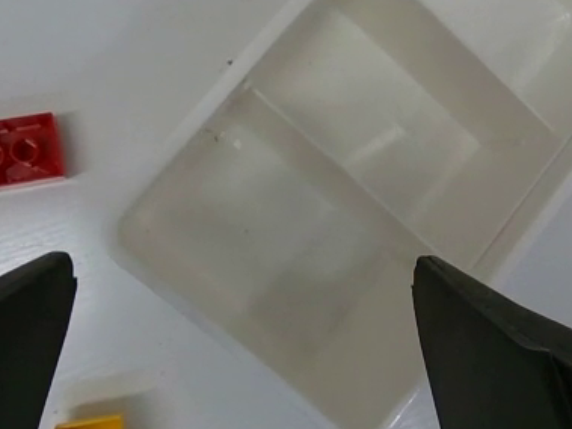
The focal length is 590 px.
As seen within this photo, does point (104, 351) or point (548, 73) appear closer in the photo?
point (104, 351)

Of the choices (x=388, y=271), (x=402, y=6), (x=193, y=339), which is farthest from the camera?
(x=388, y=271)

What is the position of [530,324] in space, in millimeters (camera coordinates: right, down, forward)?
(40, 18, 99)

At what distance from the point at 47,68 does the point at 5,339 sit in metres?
0.22

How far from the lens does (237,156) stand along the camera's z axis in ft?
1.04

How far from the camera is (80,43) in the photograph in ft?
0.99

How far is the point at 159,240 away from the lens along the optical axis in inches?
12.16

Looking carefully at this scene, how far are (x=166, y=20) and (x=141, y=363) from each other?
0.18m

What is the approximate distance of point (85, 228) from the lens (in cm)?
30.2

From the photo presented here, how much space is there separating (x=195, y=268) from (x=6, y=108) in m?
0.13

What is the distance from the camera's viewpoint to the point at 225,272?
12.45 inches

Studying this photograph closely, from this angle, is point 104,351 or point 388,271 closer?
point 104,351

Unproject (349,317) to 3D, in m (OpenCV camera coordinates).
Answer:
(0.035, 0.057, 0.330)

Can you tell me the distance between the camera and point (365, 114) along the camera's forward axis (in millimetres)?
338

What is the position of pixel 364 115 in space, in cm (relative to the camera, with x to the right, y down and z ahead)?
(4.4, -5.6, 33.7)

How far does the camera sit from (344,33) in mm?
336

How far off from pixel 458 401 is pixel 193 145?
22.5cm

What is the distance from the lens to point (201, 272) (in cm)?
31.4

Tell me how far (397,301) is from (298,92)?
0.13 m

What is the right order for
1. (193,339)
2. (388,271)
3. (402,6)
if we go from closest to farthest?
(402,6) < (193,339) < (388,271)

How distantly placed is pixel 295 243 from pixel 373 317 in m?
0.06

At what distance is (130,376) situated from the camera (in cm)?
30.6

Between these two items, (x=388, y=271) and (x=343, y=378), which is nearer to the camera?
(x=343, y=378)
